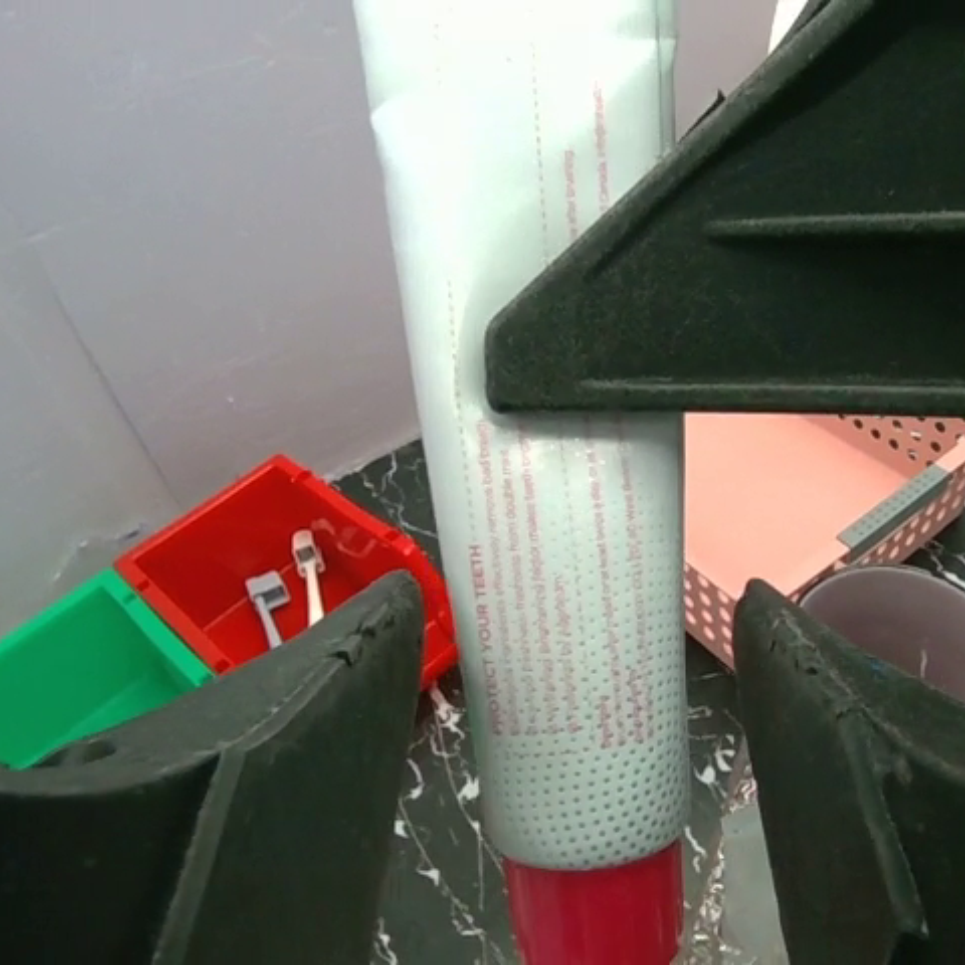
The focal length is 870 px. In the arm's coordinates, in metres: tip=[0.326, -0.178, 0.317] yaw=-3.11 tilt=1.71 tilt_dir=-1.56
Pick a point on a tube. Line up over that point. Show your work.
Tube: at (519, 85)
Going straight down, the gripper lands at: (575, 594)
Error right in the picture ≈ 0.003 m
Error up in the picture ≈ 0.024 m
Picture right, in the arm's axes = (cos(yaw), sin(yaw)) = (cos(-3.11), sin(-3.11)) = (-1.000, -0.032)
Picture up, in the arm's axes = (-sin(yaw), cos(yaw)) = (0.032, -1.000)
Move = error right × picture right + error up × picture up = 0.003 × (-1.000, -0.032) + 0.024 × (0.032, -1.000) = (-0.002, -0.024) m
Target = tip + move = (0.326, -0.178) + (-0.002, -0.024) = (0.324, -0.202) m
Distance to move = √((-0.002)² + (-0.024)²) = 0.024 m
Lined up to begin with (within 0.02 m)? 0.024 ≥ 0.02, so no
